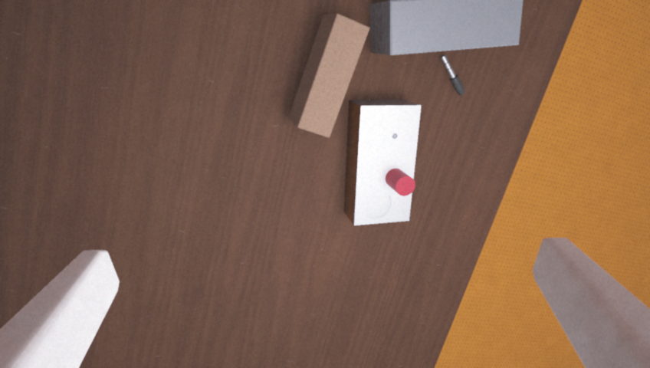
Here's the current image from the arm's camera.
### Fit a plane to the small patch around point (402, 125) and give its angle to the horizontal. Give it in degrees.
0°

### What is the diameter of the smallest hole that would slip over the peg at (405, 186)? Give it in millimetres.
23 mm

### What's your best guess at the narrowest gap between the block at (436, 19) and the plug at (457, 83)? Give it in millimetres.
8 mm

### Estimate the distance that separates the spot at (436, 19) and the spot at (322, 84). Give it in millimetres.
128 mm

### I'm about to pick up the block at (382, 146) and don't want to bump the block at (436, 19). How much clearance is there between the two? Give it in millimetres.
51 mm

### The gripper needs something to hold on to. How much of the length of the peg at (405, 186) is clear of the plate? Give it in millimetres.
29 mm

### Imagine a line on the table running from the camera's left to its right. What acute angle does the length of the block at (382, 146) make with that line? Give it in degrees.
88°

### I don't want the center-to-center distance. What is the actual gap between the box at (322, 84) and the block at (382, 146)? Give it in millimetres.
24 mm

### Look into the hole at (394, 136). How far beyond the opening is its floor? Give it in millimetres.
10 mm

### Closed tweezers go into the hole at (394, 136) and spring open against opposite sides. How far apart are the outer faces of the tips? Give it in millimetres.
7 mm

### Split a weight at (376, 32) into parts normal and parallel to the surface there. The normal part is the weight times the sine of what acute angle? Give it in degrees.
0°

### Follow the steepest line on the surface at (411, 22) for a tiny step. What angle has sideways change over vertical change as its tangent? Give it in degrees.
90°

